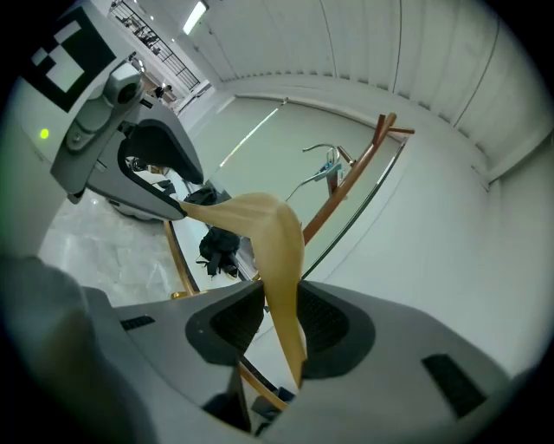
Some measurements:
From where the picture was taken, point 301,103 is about 1.55 m away.
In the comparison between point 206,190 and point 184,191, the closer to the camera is point 206,190.
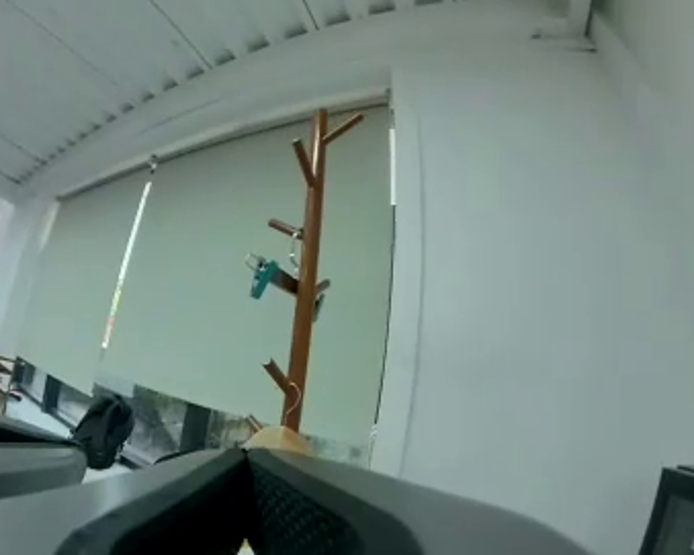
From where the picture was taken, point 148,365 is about 1.50 m away.
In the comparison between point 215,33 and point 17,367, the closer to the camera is point 215,33.
